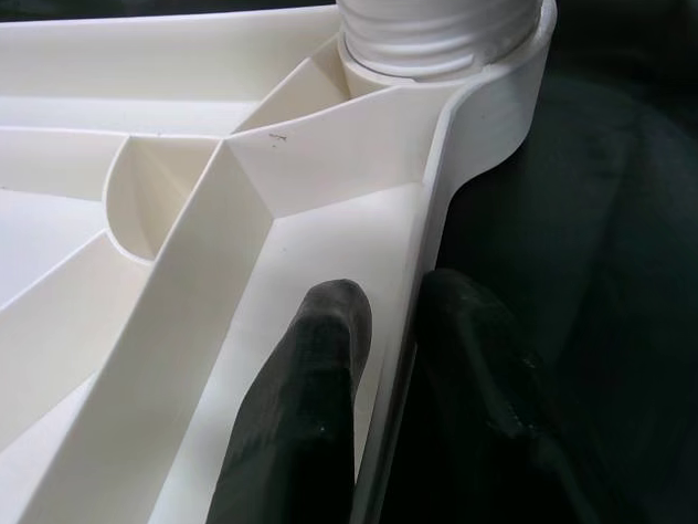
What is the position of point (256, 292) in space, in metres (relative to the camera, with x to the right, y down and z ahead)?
(-0.027, 0.009, 0.131)

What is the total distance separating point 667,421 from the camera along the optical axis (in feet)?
0.29

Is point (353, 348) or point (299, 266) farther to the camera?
point (299, 266)

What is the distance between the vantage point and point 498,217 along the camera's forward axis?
126mm

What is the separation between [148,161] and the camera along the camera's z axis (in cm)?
13.4

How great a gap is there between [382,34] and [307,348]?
73mm

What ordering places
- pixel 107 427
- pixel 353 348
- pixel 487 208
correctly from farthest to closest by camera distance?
pixel 487 208 → pixel 107 427 → pixel 353 348

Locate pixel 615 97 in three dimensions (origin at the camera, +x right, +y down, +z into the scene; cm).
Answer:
(7.8, -4.8, 13.2)

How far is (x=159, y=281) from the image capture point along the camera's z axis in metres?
0.11

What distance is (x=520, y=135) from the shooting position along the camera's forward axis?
0.12m

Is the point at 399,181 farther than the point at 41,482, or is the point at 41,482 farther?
the point at 399,181

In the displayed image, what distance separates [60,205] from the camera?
0.528 ft

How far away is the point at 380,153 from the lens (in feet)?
0.38

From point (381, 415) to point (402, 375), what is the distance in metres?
0.02

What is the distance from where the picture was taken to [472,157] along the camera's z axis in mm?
110

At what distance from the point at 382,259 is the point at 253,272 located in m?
0.04

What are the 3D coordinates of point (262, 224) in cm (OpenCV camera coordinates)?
(-2.6, -1.1, 13.6)

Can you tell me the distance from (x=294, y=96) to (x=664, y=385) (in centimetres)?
12.1

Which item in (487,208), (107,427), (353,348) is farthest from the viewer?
(487,208)

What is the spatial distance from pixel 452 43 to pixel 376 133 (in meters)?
0.03

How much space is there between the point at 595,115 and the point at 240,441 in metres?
0.13

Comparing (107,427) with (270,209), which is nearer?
(107,427)

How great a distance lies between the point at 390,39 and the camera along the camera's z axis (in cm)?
10.1
